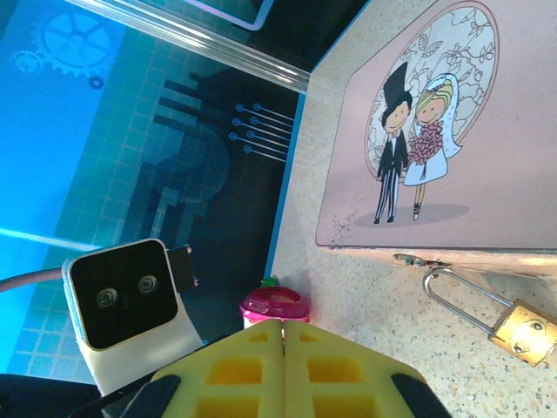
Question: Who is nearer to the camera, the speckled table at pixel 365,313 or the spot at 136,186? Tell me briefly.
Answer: Going with the speckled table at pixel 365,313.

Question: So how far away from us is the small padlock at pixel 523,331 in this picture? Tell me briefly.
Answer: It's about 7.4 inches away.

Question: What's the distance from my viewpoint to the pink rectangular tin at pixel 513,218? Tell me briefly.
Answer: It's about 5.5 inches away.

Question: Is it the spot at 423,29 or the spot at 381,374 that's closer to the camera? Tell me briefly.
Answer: The spot at 381,374 is nearer.

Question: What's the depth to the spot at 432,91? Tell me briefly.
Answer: Somewhere near 8.4 inches.

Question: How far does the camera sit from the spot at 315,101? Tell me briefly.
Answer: Depth: 27.5 inches.

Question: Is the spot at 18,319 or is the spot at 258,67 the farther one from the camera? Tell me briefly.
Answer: It's the spot at 258,67.

